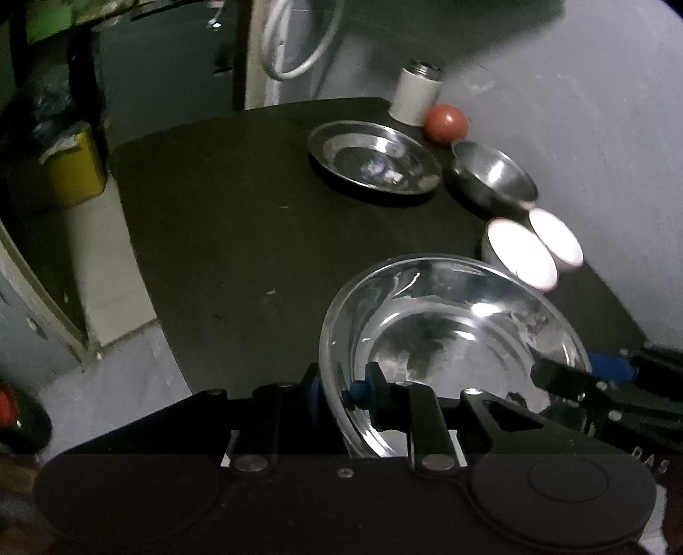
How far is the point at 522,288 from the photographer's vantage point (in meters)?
0.192

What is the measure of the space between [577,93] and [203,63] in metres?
0.978

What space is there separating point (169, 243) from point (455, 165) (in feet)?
1.015

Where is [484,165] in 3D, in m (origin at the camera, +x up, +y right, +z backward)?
(0.165, 0.185, -0.372)

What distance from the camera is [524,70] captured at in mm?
318

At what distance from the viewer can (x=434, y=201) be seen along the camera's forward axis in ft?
1.148

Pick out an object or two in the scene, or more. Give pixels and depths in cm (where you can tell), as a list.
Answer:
- yellow bin (77, 171)
- large steel plate (453, 342): 18.7 cm
- black table (239, 222): 26.8 cm
- steel bowl (493, 175): 37.3 cm

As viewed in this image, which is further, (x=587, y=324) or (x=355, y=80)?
(x=355, y=80)

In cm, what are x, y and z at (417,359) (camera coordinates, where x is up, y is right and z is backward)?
(-4.0, 4.2, -17.7)

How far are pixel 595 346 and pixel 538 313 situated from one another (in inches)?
7.26

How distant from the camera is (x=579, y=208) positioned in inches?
13.96

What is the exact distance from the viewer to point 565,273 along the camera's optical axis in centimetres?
33.4

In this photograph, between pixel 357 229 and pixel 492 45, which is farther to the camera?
pixel 492 45

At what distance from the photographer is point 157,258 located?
22.8cm

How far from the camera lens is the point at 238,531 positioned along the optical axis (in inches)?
1.53

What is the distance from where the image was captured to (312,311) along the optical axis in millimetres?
231

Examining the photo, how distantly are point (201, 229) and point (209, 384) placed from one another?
0.138 m

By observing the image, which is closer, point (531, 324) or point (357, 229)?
point (531, 324)
